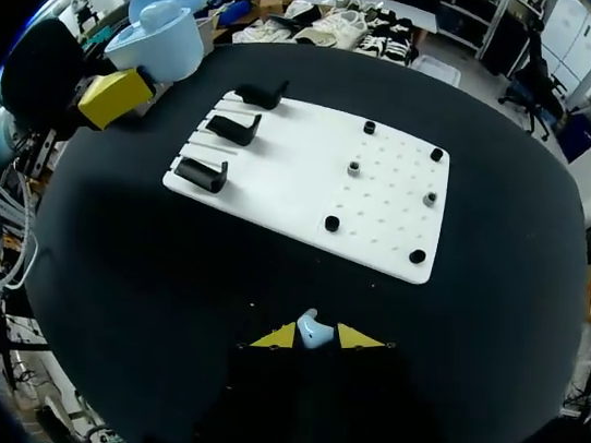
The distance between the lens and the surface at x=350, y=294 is seven inches.
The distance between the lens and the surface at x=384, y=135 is nine inches.
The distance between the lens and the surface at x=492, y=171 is eight inches.
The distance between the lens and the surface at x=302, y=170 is nine inches.
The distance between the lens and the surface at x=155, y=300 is eight inches.
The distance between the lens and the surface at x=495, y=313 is six inches.
